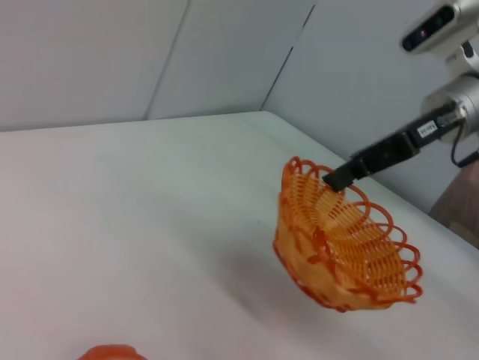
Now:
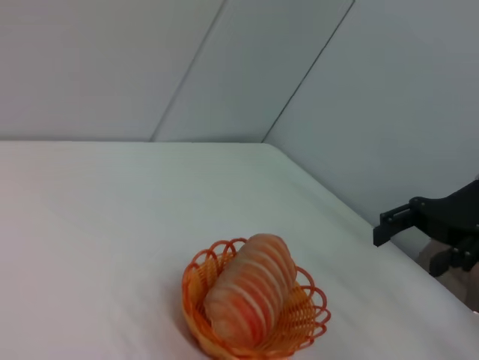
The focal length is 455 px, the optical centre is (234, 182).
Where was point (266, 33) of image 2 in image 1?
out of view
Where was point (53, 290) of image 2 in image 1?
[58, 281]
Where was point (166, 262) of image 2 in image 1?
[173, 241]
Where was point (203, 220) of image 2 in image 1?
[208, 195]
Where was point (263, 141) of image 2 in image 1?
[261, 109]
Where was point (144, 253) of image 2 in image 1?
[150, 233]
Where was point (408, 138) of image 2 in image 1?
[410, 89]
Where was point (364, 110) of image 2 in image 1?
[362, 65]
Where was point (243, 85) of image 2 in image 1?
[234, 51]
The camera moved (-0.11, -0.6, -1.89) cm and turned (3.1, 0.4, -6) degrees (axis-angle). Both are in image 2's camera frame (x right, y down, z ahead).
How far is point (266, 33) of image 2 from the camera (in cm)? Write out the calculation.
Match in image 1: out of view, so can't triangulate
Depth ≈ 70.5 cm
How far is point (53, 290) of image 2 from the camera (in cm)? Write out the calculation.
Match in image 1: (58, 281)
Lens distortion: small
Corrected for the turn = (58, 281) rotated by (-3.1, -0.4, 6) degrees = (41, 288)
Parallax in x = 41 − 53 = -12 px
Pixels from centre = 41 − 234 = -193 px
Depth = (focal length × move right − pixels from centre × move ahead) ÷ parallax = (455 × (-0.11) − (-193) × (-1.89)) ÷ (-12) = (-50.05 − 364.77) ÷ (-12) = -414.82 ÷ (-12) = 34.6 cm
